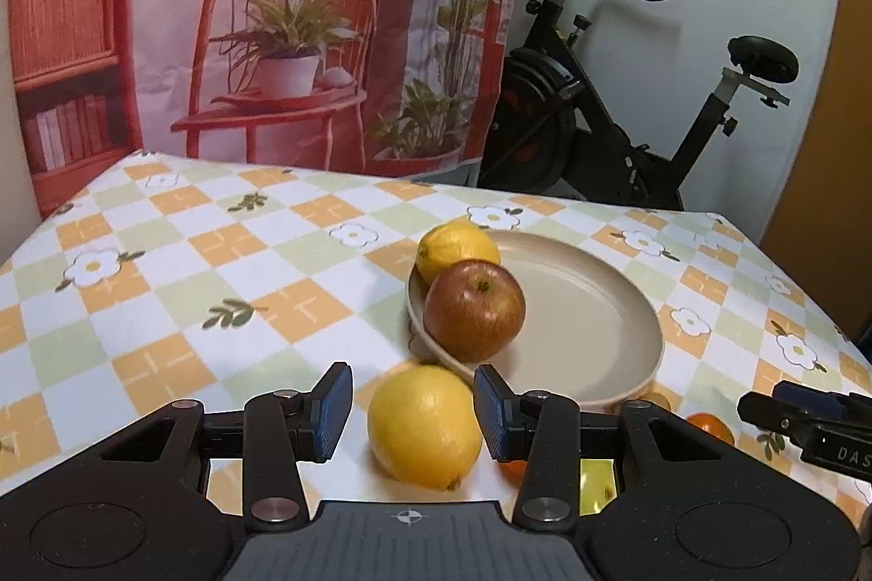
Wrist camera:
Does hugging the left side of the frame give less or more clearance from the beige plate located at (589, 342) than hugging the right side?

More

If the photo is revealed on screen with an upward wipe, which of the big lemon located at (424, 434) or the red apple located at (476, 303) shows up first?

The big lemon

